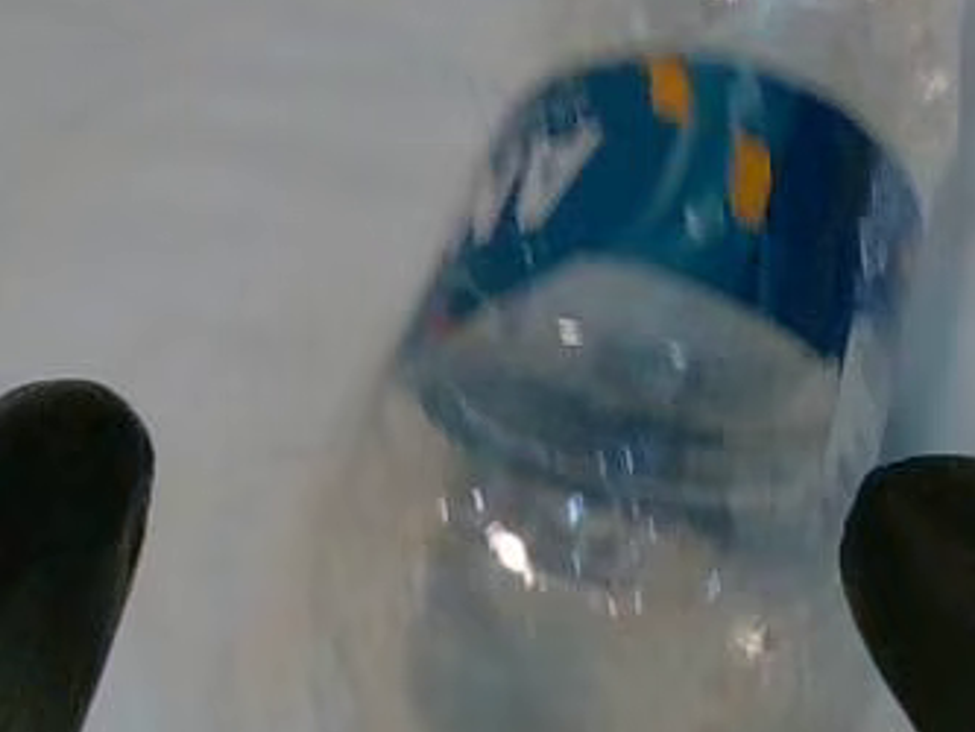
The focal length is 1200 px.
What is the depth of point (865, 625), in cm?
10.3
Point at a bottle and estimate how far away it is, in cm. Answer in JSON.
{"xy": [575, 549], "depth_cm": 14.8}
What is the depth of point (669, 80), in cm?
16.9
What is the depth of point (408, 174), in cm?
21.6
